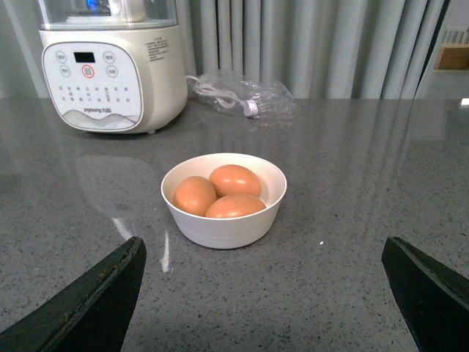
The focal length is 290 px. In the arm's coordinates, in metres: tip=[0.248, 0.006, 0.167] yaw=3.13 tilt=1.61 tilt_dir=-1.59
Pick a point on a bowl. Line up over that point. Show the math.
Bowl: at (220, 232)
Going straight down, the gripper lands: below the image
Error right in the image ≈ -0.023 m
Error up in the image ≈ 0.112 m
Image right, in the arm's axes = (cos(yaw), sin(yaw)) = (cos(3.13), sin(3.13)) = (-1.000, 0.012)
Image up, in the arm's axes = (-sin(yaw), cos(yaw)) = (-0.012, -1.000)
Move = error right × image right + error up × image up = -0.023 × (-1.000, 0.012) + 0.112 × (-0.012, -1.000) = (0.022, -0.112) m
Goal = tip + move = (0.248, 0.006) + (0.022, -0.112) = (0.270, -0.106) m
Length of the move = √(0.022² + (-0.112)²) = 0.114 m
Lined up before moving (within 0.02 m)? 0.114 ≥ 0.02, so no
